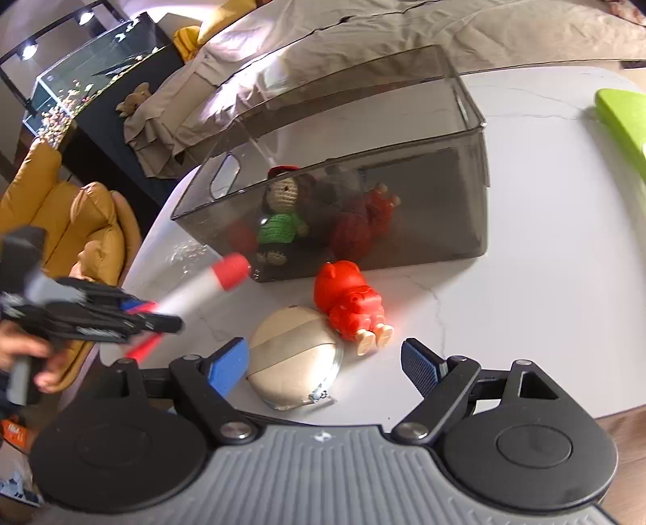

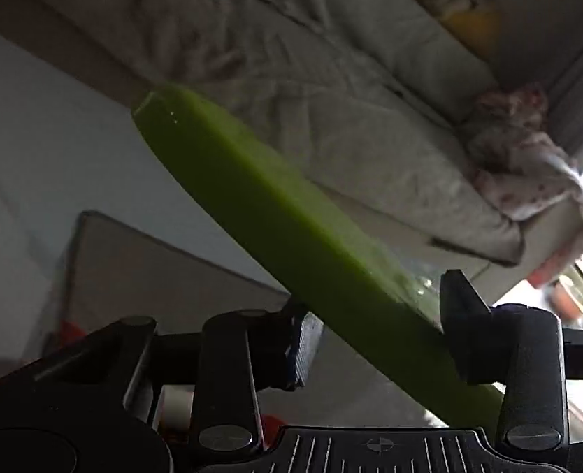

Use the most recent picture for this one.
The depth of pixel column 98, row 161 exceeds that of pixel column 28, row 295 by 6.5 inches.
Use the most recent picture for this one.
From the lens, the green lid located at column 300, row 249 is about 4.5 inches away.
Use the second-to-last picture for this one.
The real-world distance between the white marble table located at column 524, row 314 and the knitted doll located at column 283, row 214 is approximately 9.2 inches.
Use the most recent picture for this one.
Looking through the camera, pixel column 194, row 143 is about 4.4 inches away.
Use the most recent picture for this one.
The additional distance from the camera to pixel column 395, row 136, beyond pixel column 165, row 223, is 28.6 inches.
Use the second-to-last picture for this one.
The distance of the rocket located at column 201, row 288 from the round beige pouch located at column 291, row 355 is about 4.4 inches.
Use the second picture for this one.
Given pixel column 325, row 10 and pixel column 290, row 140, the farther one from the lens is pixel column 325, row 10.
